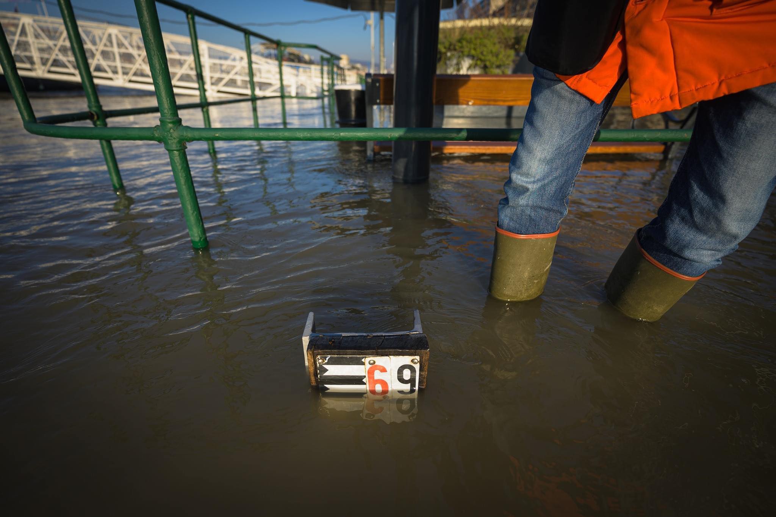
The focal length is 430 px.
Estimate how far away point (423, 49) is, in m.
1.821
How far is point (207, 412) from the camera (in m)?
0.713
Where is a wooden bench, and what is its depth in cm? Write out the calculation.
Location: (484, 97)
Endpoints: (365, 92), (664, 146)
Apparent size = sqrt((664 - 365)^2 + (146 - 92)^2) = 304 px
True size: about 175.9 cm
Depth = focal length * true size / apparent size = 430 * 175.9 / 304 = 248.8 cm
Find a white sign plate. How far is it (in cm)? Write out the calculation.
Location: (369, 374)
Endpoints: (317, 373), (419, 376)
Apparent size = sqrt((419 - 317)^2 + (376 - 373)^2) = 102 px
True size: about 16.8 cm
Depth = focal length * true size / apparent size = 430 * 16.8 / 102 = 70.8 cm
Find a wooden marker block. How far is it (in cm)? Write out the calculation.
Location: (367, 360)
Endpoints: (305, 357), (427, 363)
Apparent size = sqrt((427 - 305)^2 + (363 - 357)^2) = 122 px
True size: about 20.1 cm
Depth = focal length * true size / apparent size = 430 * 20.1 / 122 = 70.8 cm
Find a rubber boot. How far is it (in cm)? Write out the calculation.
Location: (645, 285)
Endpoints: (609, 274), (684, 295)
Apparent size = sqrt((684 - 609)^2 + (295 - 274)^2) = 78 px
True size: about 16.4 cm
Depth = focal length * true size / apparent size = 430 * 16.4 / 78 = 90.4 cm
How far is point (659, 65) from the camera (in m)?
0.655
